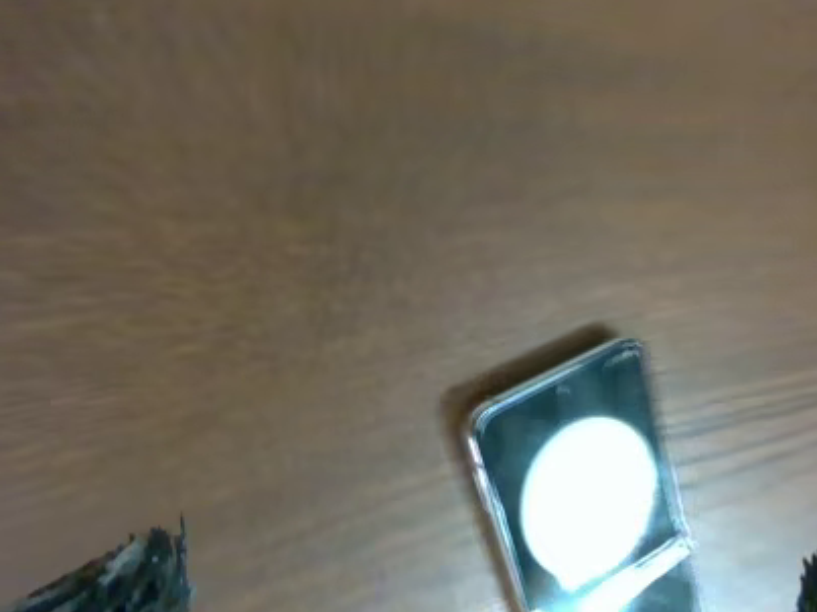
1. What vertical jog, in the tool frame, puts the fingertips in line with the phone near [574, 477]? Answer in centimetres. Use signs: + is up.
-6.5
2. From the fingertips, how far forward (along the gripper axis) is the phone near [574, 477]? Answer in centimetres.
11.0
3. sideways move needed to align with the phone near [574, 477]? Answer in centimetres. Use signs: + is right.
2.4
